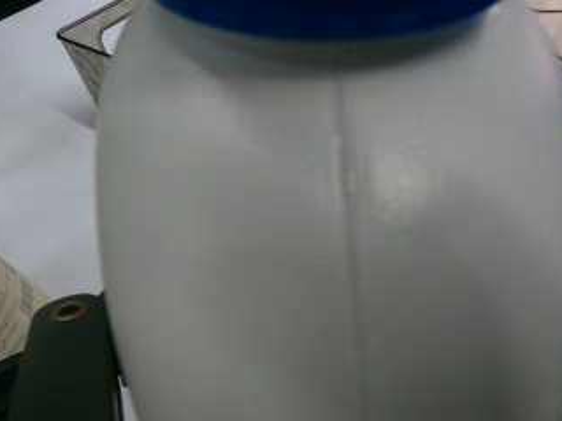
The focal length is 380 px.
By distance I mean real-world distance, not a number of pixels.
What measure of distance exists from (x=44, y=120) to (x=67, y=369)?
1.222ft

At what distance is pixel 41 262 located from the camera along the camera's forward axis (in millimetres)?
261

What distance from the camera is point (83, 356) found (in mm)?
58

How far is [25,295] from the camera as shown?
20.6 centimetres

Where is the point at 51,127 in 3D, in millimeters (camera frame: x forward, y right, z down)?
(349, -212, -77)

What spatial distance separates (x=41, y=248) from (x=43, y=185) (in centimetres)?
6.4

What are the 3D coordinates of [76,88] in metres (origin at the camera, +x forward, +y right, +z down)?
(0.385, -0.209, -0.124)

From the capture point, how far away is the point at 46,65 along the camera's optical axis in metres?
0.414

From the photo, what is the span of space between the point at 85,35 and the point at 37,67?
0.137 metres

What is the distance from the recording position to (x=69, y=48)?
30.2 cm

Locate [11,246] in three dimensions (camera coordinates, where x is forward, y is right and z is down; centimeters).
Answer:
(27.1, -19.4, 2.6)

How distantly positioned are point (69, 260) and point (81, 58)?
6.43 inches

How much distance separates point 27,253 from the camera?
0.266m

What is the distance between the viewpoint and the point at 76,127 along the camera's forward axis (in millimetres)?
347

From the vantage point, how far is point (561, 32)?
1.551 m

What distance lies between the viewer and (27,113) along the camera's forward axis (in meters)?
0.364

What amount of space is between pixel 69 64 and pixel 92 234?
0.247m
